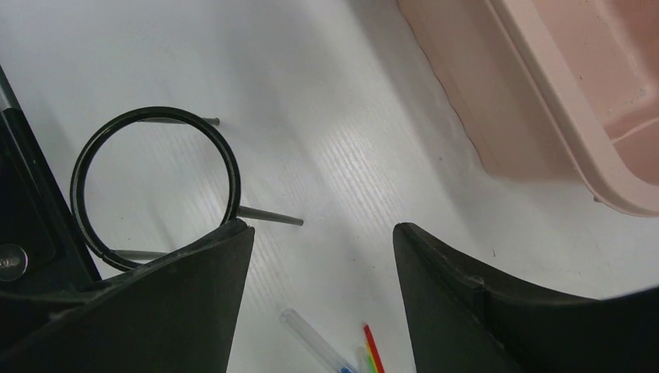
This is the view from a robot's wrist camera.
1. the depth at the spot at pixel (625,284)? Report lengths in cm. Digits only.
27.9
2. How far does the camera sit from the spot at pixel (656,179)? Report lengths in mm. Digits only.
157
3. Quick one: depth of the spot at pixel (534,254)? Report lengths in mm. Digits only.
280
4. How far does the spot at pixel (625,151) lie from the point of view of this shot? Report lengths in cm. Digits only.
21.3
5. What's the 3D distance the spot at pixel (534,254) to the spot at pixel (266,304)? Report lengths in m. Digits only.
0.228
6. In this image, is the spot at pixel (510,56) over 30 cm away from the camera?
No.
